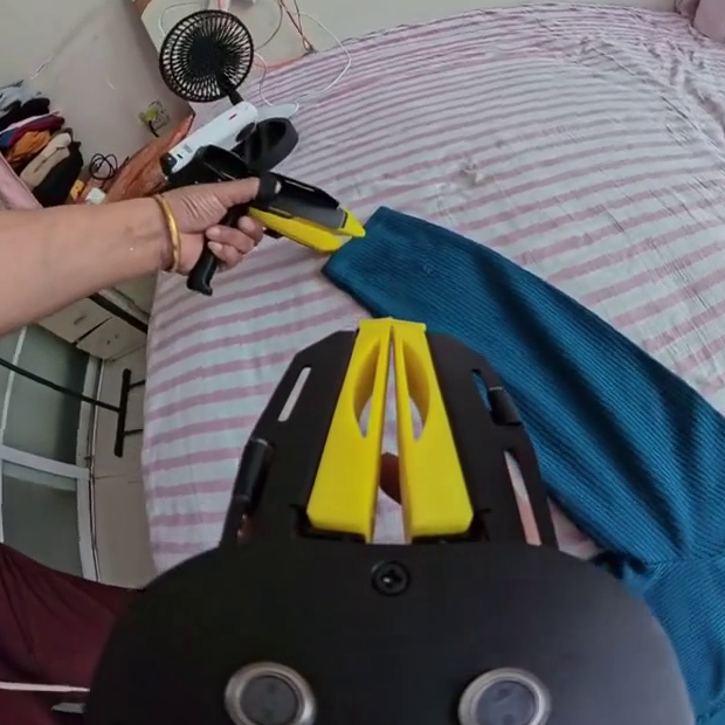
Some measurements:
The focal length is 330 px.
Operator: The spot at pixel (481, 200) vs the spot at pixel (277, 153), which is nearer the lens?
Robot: the spot at pixel (481, 200)
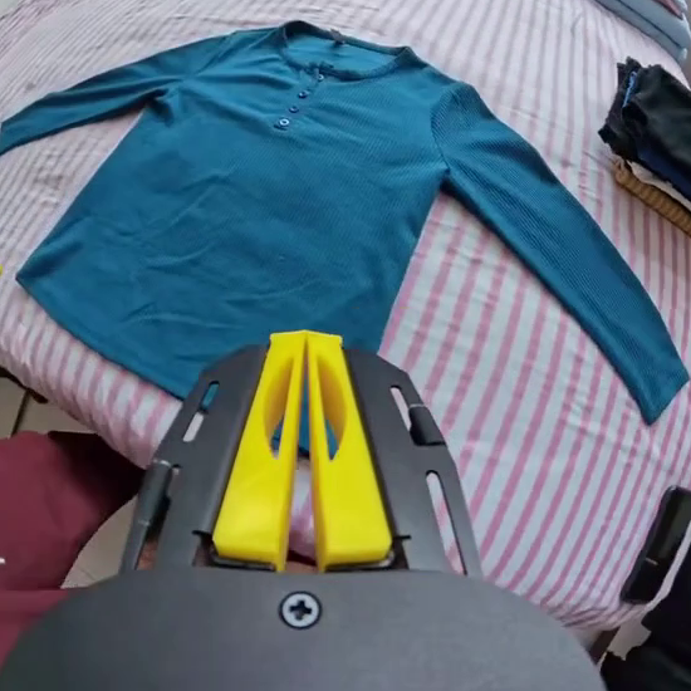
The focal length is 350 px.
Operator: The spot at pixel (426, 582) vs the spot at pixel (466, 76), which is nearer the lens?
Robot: the spot at pixel (426, 582)
